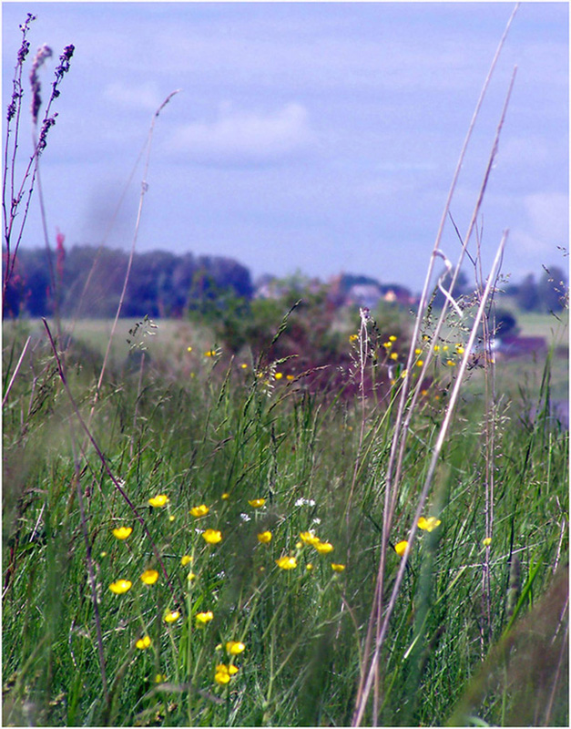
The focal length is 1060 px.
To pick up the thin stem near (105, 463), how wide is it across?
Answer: 3 millimeters
